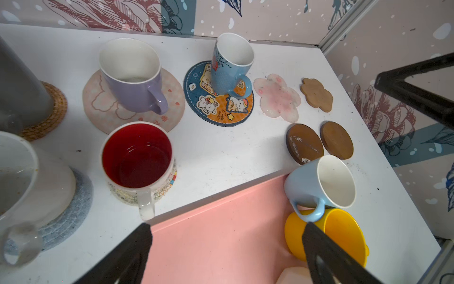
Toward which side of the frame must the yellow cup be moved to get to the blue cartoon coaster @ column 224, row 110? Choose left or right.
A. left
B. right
A. left
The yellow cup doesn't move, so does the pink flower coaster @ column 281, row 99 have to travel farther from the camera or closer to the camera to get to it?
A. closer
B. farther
A. closer
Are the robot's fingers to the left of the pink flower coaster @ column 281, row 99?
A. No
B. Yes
B. Yes
